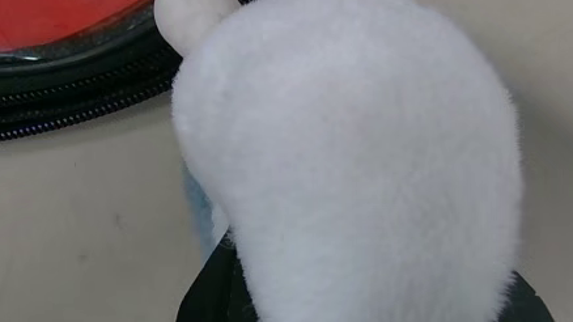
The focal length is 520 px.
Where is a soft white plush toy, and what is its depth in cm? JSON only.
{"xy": [346, 127], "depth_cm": 5.8}
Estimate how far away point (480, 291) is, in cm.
6.0
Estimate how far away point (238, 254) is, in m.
0.07
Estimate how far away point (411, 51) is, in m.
0.06
